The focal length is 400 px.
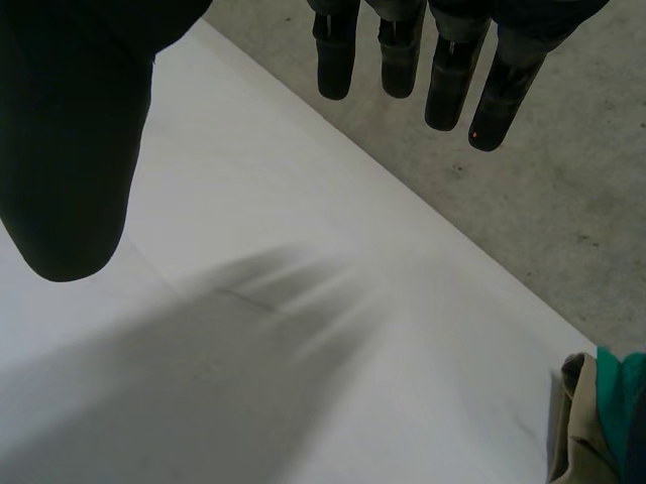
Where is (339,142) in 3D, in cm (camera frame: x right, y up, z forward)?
(3.2, 15.5, 64.1)

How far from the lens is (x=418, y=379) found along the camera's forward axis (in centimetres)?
24.9

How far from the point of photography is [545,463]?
0.840 feet

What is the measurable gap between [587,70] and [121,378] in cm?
65.4

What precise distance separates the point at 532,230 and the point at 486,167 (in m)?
0.119

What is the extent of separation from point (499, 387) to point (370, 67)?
0.559 metres

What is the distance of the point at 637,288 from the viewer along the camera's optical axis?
0.552 meters

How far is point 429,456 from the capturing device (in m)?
0.203

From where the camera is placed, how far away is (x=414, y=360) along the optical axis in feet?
0.865

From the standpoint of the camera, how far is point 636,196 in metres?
0.535

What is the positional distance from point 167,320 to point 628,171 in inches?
24.36

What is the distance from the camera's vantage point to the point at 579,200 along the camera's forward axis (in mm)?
567

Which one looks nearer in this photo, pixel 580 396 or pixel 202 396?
pixel 202 396

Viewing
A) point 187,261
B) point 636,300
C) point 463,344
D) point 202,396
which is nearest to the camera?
point 202,396

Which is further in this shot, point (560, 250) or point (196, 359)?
point (560, 250)

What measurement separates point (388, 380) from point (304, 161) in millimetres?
286

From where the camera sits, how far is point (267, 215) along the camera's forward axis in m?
0.303

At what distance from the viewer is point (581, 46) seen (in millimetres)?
537

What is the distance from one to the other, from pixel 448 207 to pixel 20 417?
24.67 inches

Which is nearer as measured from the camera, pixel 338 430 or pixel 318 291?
pixel 338 430

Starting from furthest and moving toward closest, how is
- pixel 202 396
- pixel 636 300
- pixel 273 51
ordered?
pixel 273 51 → pixel 636 300 → pixel 202 396

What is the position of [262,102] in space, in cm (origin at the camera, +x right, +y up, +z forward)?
(-7.9, 19.1, 55.6)

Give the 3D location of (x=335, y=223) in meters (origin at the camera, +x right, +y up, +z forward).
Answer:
(0.015, 0.014, 0.366)
